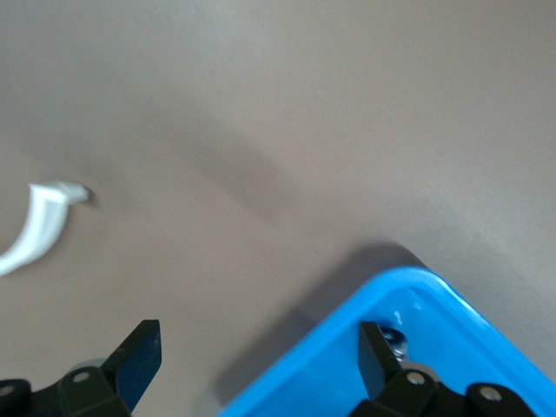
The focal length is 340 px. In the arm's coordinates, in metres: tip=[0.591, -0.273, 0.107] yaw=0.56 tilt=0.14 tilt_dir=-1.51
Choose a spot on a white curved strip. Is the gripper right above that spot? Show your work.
White curved strip: at (50, 199)
Going straight down, the gripper lands at: (277, 259)
Error right in the picture: about -0.169 m
Error up in the picture: about 0.055 m
Picture right, in the arm's axes = (cos(yaw), sin(yaw)) = (cos(0.56), sin(0.56)) = (0.847, 0.531)
Picture up, in the arm's axes = (-sin(yaw), cos(yaw)) = (-0.531, 0.847)
Move = error right * picture right + error up * picture up = -0.169 * (0.847, 0.531) + 0.055 * (-0.531, 0.847) = (-0.172, -0.043) m
Goal = tip + move = (0.591, -0.273) + (-0.172, -0.043) = (0.419, -0.316) m
Distance to move = sqrt((-0.172)^2 + (-0.043)^2) = 0.177 m
Lined up (within 0.02 m)? 0.177 >= 0.02, so no
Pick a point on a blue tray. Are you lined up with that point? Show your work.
Blue tray: at (315, 381)
Going straight down, the gripper lands at: (277, 259)
Error right in the picture: about 0.032 m
Error up in the picture: about -0.115 m
Picture right, in the arm's axes = (cos(yaw), sin(yaw)) = (cos(0.56), sin(0.56)) = (0.847, 0.531)
Picture up, in the arm's axes = (-sin(yaw), cos(yaw)) = (-0.531, 0.847)
Move = error right * picture right + error up * picture up = 0.032 * (0.847, 0.531) + (-0.115) * (-0.531, 0.847) = (0.088, -0.080) m
Goal = tip + move = (0.591, -0.273) + (0.088, -0.080) = (0.679, -0.353) m
Distance to move = sqrt(0.088^2 + (-0.080)^2) = 0.119 m
Lined up (within 0.02 m)? 0.119 >= 0.02, so no
